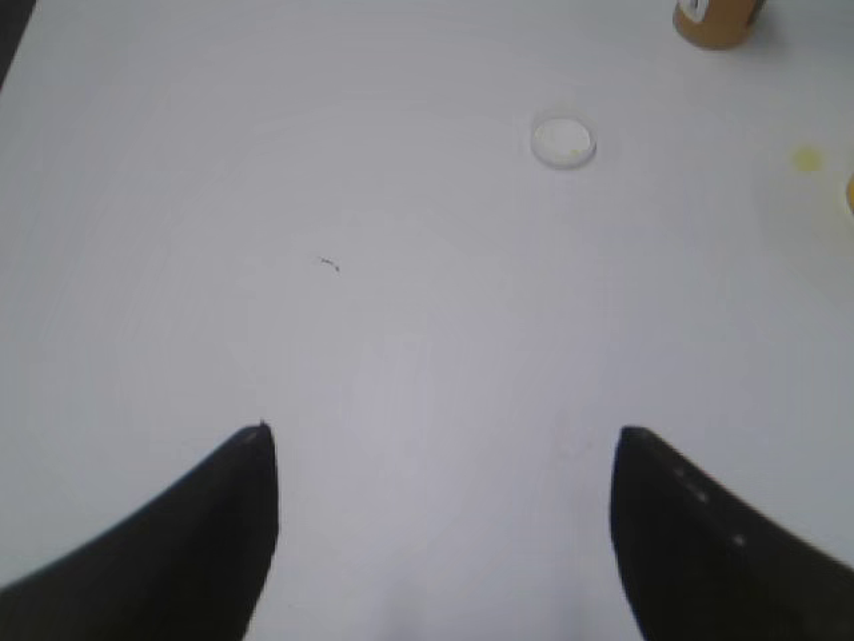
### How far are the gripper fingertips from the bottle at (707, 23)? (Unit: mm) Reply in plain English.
Straight-line range from the fingertips to the bottle at (707, 23): 413 mm.

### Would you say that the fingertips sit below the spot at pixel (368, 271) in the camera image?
Yes.

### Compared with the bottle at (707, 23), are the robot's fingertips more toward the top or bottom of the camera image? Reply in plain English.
The robot's fingertips are nearer the bottom of the camera image than the bottle at (707, 23).

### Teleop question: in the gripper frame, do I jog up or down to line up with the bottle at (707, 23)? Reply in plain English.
For pointing at the bottle at (707, 23), the required vertical shift in the tool frame is up.

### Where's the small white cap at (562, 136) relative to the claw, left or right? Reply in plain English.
To grasp the small white cap at (562, 136), the jaws have to slide right.

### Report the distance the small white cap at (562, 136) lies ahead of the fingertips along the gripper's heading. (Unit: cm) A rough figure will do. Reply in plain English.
The axial distance from the jaws to the small white cap at (562, 136) is 31 cm.

